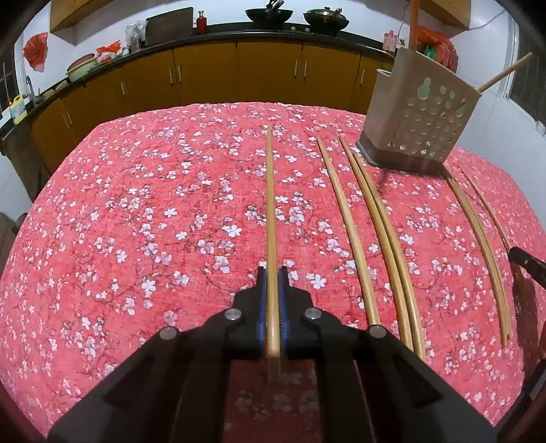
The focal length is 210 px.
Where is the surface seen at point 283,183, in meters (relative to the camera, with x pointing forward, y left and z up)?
(0.187, -0.010, 0.035)

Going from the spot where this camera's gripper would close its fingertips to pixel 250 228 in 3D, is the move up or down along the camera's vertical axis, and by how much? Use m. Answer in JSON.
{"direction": "up", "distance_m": 0.030}

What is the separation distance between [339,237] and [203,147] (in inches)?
6.86

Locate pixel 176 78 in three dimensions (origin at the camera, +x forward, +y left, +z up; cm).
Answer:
(96.7, 58.9, 88.6)

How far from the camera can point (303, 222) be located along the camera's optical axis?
160 mm

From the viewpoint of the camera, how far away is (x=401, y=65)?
0.404 feet

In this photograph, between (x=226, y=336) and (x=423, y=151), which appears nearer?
(x=226, y=336)

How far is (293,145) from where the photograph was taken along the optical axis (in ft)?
0.750

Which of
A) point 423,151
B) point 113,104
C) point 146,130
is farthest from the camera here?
point 113,104

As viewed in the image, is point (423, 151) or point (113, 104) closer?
point (423, 151)

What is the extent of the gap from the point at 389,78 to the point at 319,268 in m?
0.194

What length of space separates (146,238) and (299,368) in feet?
0.461

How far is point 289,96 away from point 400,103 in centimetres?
121.5

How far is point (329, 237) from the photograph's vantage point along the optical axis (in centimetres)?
15.3

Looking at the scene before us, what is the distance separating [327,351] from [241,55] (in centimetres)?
133.6

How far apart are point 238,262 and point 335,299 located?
0.068m

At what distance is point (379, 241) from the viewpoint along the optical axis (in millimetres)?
152

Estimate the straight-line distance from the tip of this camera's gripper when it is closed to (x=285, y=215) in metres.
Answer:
0.053

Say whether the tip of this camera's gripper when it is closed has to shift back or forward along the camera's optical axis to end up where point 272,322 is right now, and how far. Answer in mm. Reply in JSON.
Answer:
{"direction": "back", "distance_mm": 37}

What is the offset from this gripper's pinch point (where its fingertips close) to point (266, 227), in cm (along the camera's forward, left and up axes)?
(2.2, 0.4, 3.1)

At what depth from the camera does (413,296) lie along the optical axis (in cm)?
11.8

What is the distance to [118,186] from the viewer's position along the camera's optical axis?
0.578 ft

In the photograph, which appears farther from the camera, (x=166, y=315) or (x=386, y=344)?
(x=166, y=315)

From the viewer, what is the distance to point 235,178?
0.187m

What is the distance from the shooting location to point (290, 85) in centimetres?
109.3

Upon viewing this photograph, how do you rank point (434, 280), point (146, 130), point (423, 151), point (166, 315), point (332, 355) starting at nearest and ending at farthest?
point (332, 355)
point (166, 315)
point (434, 280)
point (423, 151)
point (146, 130)

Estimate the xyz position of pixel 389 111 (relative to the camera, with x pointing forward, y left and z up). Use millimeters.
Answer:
(165, -118, 112)
